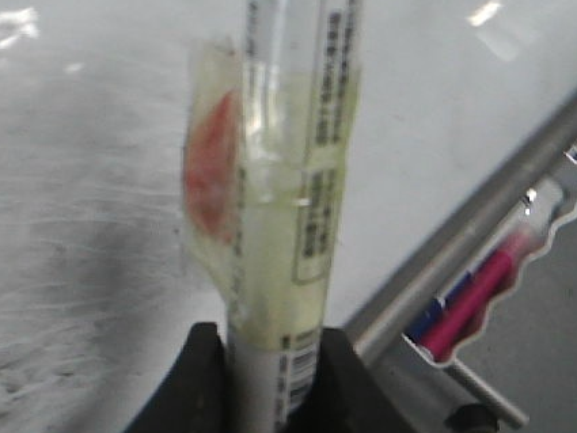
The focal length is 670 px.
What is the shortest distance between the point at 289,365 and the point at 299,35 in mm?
50

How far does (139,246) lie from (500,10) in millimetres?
163

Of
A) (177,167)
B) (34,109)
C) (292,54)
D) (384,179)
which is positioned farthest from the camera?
(384,179)

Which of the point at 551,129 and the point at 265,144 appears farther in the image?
the point at 551,129

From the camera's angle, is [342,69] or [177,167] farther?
[177,167]

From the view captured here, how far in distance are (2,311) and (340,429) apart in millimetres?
89

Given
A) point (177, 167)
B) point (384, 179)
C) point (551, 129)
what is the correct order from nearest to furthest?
point (177, 167) → point (384, 179) → point (551, 129)

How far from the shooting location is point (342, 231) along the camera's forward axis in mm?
209

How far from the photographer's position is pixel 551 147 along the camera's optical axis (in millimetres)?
284

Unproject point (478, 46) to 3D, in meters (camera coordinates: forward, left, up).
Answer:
(0.240, -0.068, 0.061)

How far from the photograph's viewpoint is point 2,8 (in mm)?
128

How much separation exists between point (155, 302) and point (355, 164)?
0.077 m

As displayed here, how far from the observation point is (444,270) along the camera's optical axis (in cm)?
24.3

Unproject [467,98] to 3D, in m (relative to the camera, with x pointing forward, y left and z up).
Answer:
(0.242, -0.064, 0.043)

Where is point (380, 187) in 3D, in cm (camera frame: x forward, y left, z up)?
(21.8, -3.0, 0.9)

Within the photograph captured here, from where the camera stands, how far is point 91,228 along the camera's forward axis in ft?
0.497

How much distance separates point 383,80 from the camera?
0.684 feet

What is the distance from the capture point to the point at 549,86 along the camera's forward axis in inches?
11.03

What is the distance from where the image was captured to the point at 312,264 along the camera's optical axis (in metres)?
0.096

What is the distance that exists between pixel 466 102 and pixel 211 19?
0.116 m

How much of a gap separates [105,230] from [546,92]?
20.2 cm

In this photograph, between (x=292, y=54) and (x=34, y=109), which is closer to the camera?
(x=292, y=54)

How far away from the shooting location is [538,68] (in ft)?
0.891
